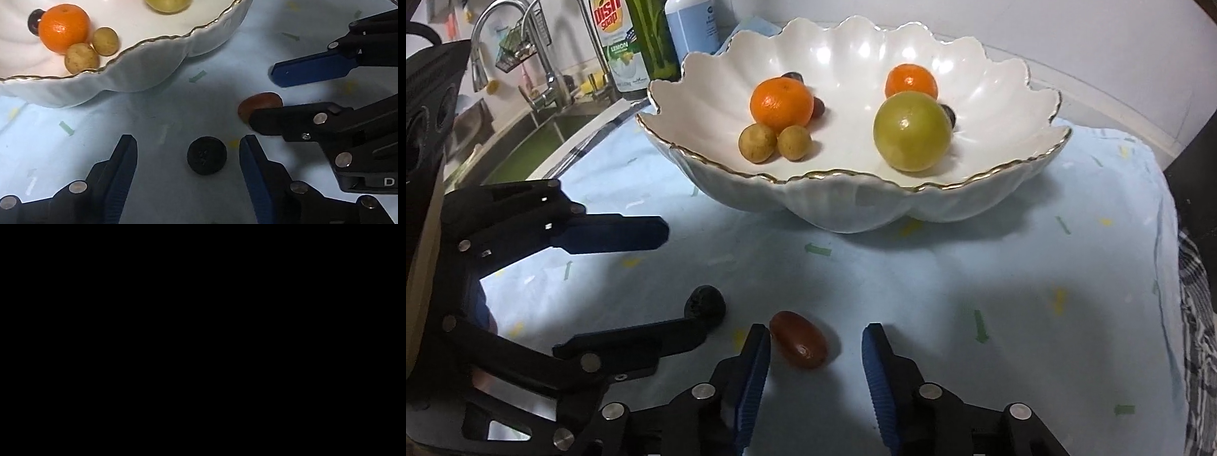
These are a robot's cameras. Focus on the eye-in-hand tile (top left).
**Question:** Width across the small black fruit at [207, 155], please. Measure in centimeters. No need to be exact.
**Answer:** About 2 centimeters

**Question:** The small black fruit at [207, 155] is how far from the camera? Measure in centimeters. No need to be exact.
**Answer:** About 13 centimeters

